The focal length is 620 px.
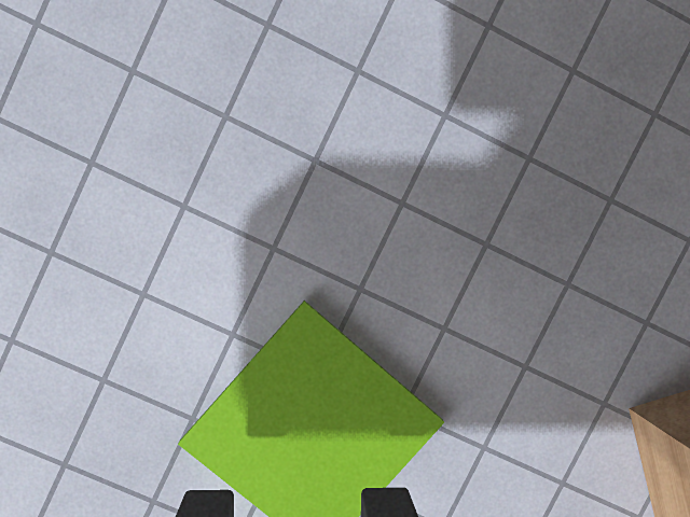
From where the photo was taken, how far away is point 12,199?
154mm

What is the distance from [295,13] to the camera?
0.154 meters

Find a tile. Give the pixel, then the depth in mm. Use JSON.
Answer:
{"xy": [311, 423], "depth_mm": 162}

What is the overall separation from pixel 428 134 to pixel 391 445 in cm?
8.2

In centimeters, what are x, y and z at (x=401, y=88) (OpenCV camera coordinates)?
(1.4, -4.3, 15.7)

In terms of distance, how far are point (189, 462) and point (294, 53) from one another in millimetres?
109

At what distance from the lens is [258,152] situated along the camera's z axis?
0.514 ft

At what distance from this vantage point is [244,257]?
0.159 m

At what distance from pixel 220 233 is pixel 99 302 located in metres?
0.035

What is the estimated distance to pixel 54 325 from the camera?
0.158 meters

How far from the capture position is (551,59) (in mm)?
159

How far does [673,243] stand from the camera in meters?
0.167

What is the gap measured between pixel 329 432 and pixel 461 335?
1.70 inches

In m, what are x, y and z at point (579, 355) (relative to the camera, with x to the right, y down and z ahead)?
(0.063, 0.026, 0.168)

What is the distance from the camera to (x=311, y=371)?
16.1cm
